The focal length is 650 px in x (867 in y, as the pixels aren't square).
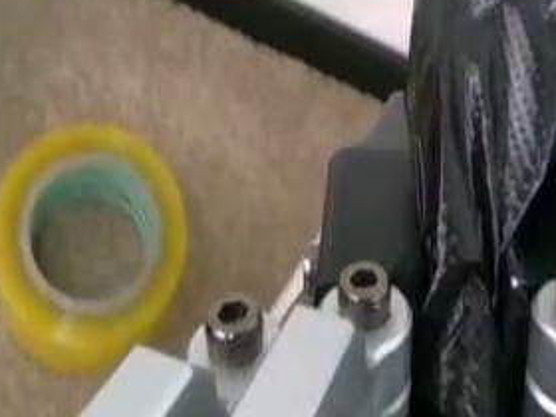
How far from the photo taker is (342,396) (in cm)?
7.7

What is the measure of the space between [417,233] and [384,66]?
0.486 metres

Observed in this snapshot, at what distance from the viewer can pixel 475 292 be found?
0.094 m

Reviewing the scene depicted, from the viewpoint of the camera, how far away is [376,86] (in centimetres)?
58.1

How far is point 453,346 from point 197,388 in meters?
0.039

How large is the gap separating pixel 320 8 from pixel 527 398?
1.599 feet

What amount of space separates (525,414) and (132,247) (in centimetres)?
40.8

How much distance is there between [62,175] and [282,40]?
20.7 cm

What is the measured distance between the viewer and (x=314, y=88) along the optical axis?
1.890 ft

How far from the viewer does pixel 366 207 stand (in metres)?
0.105

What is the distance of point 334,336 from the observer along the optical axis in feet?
0.257

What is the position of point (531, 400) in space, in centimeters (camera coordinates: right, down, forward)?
(3.6, 2.0, 8.8)

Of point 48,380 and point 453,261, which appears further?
point 48,380

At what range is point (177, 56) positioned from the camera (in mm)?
549

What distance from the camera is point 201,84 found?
54.7cm

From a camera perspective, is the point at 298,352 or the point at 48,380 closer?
the point at 298,352

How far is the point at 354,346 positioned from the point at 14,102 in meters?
0.469

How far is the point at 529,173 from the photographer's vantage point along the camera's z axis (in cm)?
9.5

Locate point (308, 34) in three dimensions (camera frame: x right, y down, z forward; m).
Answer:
(0.029, -0.114, 0.564)

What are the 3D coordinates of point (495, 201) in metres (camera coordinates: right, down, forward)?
(0.033, -0.001, 0.095)
